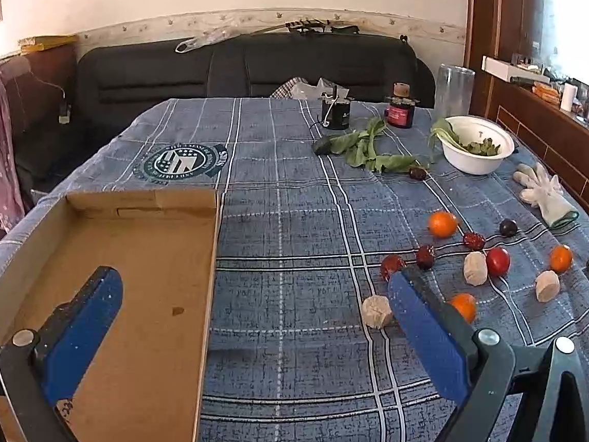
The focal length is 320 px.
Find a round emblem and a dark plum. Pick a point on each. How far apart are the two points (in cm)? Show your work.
Round emblem: pixel (181, 161), depth ≈ 49.9 cm
Dark plum: pixel (509, 227), depth ≈ 30.2 cm
Difference across the image ≈ 44.6 cm
Depth difference = 49.9 − 30.2 = 19.7 cm
Straight-line distance = √(difference across the image² + depth difference²) = √(44.6² + 19.7²) = 48.8 cm
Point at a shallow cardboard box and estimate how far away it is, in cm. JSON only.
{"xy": [135, 272], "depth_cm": 28.5}
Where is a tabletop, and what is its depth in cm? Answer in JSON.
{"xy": [288, 201], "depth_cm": 39.5}
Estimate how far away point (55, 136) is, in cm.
132.3
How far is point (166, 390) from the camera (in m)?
0.18
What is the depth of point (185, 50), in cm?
138.8
